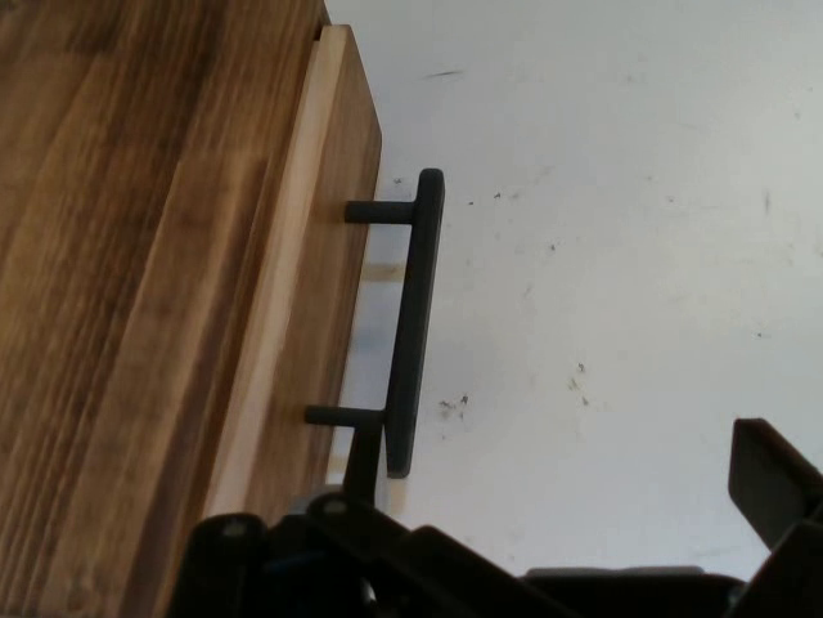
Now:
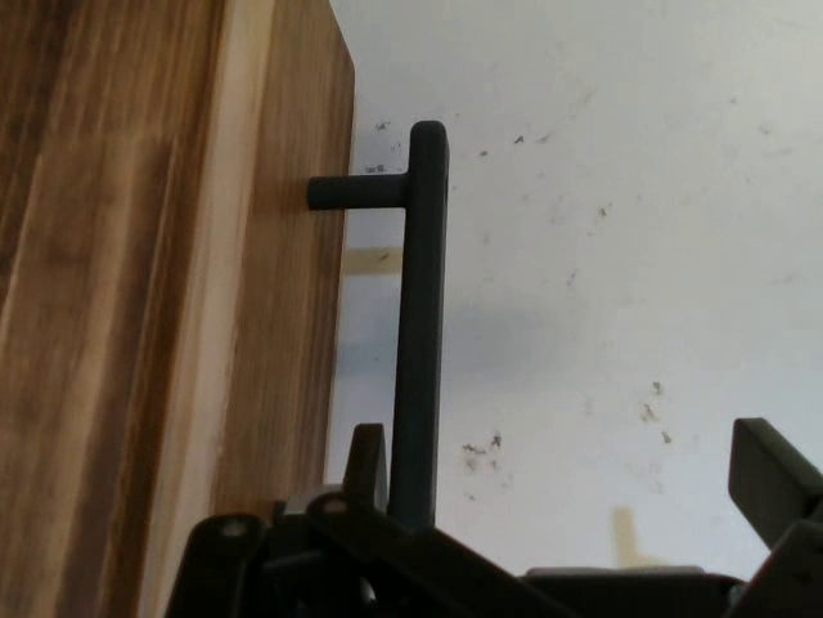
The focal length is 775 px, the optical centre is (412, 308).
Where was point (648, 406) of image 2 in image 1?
[574, 379]
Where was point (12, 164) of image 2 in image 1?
[160, 165]
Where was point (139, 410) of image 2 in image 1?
[235, 315]
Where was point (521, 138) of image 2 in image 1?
[499, 194]
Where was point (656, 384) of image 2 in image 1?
[581, 365]
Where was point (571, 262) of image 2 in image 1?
[528, 280]
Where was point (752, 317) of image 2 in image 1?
[652, 323]
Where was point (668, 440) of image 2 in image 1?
[586, 403]
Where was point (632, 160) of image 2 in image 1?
[576, 214]
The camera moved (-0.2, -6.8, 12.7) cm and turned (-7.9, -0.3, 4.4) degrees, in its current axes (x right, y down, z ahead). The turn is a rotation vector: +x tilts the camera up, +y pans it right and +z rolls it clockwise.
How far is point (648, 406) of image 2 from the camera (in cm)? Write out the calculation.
Match in image 1: (574, 379)
Lens distortion: small
Without the rotation = (574, 379) rotated by (7.9, 0.3, -4.4) degrees = (579, 259)
Parallax in y = 259 − 406 = -147 px
Pixels from centre = 259 − 308 = -49 px
Depth = (focal length × move down − pixels from centre × move ahead) ÷ parallax = (775 × (-6.8) − (-49) × 12.7) ÷ (-147) = (-5270 − (-622.3)) ÷ (-147) = -4647.7 ÷ (-147) = 31.6 cm
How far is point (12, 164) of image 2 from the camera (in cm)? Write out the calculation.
Match in image 1: (160, 165)
Lens distortion: small
Without the rotation = (160, 165) rotated by (7.9, 0.3, -4.4) degrees = (141, 72)
Parallax in x = 141 − 12 = 129 px
Pixels from centre = 141 − 412 = -271 px
Depth = (focal length × move right − pixels from centre × move ahead) ÷ parallax = (775 × (-0.2) − (-271) × 12.7) ÷ 129 = (-155 − (-3441.7)) ÷ 129 = 3286.7 ÷ 129 = 25.5 cm
